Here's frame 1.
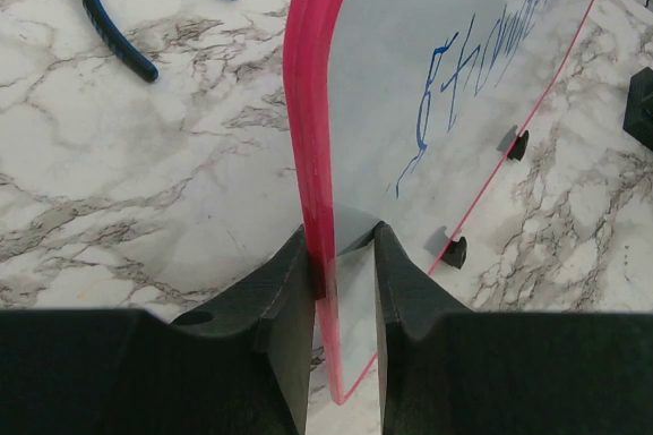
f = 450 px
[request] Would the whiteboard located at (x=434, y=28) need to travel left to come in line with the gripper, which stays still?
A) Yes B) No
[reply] A
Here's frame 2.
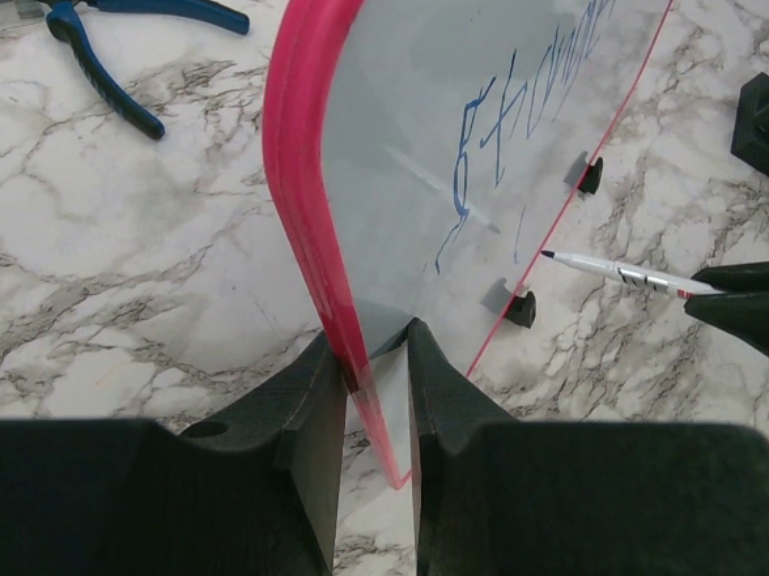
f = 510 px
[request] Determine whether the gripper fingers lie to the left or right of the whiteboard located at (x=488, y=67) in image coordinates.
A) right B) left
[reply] B
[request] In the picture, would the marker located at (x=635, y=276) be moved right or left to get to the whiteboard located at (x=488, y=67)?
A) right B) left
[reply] B
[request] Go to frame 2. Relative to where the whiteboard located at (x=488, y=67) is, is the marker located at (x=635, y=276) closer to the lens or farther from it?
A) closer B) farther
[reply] B
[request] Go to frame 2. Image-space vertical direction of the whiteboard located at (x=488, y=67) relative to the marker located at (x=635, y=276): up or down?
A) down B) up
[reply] B
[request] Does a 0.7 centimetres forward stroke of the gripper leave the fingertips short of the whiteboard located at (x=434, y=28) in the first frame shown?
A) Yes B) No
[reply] A
